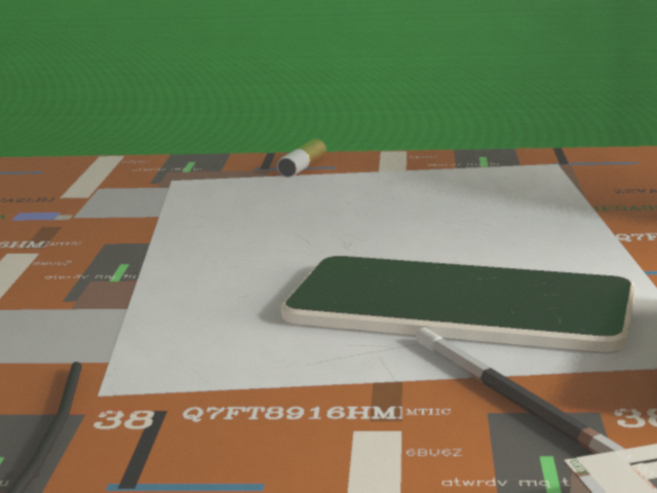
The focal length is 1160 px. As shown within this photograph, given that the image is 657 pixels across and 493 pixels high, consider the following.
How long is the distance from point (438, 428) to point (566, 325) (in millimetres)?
98

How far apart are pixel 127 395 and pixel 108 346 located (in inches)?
2.09

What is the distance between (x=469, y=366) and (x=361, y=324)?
2.62 inches

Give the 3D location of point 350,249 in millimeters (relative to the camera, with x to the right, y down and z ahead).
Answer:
(12, 1, 641)

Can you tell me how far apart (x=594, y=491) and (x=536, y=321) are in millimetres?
154

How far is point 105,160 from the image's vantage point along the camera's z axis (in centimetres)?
83.7

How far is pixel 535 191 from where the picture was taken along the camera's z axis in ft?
2.391

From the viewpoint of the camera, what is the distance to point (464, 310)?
0.533 metres

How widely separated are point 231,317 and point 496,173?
279 millimetres

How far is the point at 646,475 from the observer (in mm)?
379

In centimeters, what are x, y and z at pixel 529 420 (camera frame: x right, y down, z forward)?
(7.8, 6.8, 45.0)

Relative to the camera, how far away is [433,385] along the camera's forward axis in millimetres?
481

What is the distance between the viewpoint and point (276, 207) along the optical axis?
28.21 inches

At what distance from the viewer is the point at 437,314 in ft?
1.738

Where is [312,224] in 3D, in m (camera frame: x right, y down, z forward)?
(-0.009, -0.013, 0.684)

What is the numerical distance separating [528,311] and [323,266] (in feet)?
0.380

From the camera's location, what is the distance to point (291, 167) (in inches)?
30.48

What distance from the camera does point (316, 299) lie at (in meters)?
0.553
